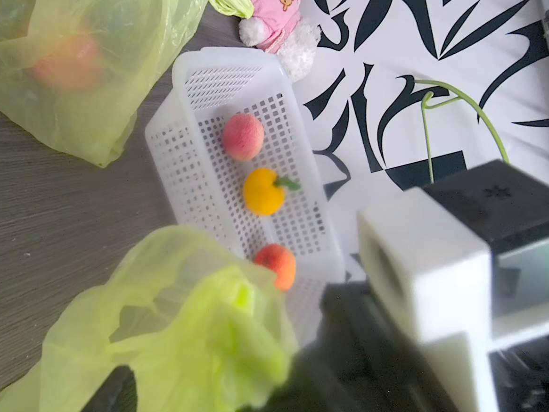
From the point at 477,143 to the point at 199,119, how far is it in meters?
0.52

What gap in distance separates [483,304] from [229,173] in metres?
0.42

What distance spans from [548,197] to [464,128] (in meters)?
0.65

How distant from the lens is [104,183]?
292 millimetres

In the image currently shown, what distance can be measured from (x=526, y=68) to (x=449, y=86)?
10.8 centimetres

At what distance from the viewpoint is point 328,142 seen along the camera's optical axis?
78.5 cm

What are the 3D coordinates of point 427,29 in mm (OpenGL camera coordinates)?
(279, 313, -667)

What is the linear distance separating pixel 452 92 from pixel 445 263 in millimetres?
679

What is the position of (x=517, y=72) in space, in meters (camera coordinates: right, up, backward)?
(0.400, 0.212, -0.626)

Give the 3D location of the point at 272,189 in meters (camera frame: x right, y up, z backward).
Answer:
(-0.008, 0.024, -0.483)

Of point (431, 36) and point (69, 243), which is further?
point (431, 36)

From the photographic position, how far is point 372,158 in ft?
2.46

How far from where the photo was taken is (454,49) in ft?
2.15

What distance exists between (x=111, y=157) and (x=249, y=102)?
27.2cm

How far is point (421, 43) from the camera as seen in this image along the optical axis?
674 mm

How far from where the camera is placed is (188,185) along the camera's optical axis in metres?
0.32

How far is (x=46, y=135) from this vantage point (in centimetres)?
23.4

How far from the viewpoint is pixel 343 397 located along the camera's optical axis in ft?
0.27

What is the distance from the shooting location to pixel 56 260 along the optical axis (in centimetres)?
23.9

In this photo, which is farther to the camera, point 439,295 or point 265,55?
point 265,55

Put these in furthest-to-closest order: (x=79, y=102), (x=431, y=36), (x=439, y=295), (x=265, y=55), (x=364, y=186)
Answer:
(x=364, y=186) > (x=431, y=36) > (x=265, y=55) > (x=79, y=102) > (x=439, y=295)

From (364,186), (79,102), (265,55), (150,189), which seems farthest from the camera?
(364,186)
